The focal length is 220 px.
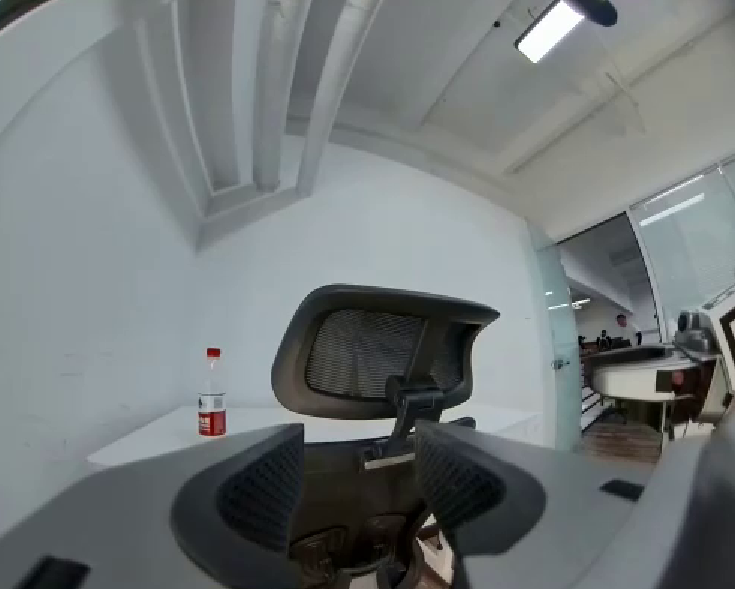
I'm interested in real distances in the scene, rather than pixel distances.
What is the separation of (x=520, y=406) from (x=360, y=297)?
6.025ft

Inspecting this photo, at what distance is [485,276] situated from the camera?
1569 mm

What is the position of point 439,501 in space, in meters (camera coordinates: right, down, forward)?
(0.029, 0.079, 0.065)

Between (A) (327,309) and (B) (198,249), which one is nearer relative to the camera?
(A) (327,309)

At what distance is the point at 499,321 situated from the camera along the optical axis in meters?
1.50

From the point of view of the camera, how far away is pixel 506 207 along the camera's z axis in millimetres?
2413

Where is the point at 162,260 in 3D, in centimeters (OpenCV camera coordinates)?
(-70.3, -13.4, 61.2)

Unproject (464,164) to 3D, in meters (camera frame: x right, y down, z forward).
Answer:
(1.070, -1.444, 2.243)

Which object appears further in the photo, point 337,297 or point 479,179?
point 479,179

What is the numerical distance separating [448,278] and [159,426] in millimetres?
1540

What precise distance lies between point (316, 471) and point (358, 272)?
0.99 m

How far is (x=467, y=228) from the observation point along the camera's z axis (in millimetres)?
1648

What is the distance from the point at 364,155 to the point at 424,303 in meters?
1.62

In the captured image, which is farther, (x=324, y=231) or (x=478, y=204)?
(x=478, y=204)

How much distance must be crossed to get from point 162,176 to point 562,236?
340.1 centimetres

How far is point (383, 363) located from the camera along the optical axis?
0.28 m

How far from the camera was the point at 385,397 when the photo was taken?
274 millimetres

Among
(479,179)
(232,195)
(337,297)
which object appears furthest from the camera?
(479,179)

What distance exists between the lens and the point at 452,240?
1.53m

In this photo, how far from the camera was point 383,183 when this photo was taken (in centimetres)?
145.6

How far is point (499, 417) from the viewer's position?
2.115 ft

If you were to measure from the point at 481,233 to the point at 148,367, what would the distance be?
2122mm

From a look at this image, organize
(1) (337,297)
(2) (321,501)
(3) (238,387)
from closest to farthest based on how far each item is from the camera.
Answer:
(1) (337,297)
(2) (321,501)
(3) (238,387)
